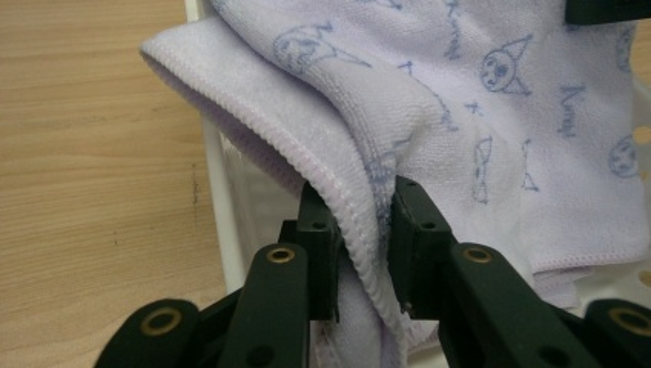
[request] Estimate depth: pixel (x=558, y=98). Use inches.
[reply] around 6.3 in
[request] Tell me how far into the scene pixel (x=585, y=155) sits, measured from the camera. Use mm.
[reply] around 165 mm
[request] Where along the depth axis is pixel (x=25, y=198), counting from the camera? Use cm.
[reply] around 18.9 cm
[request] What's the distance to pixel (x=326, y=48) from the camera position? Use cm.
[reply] around 9.9 cm
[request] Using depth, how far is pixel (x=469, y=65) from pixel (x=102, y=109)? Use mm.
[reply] around 235 mm
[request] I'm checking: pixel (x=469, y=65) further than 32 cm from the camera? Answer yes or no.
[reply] no
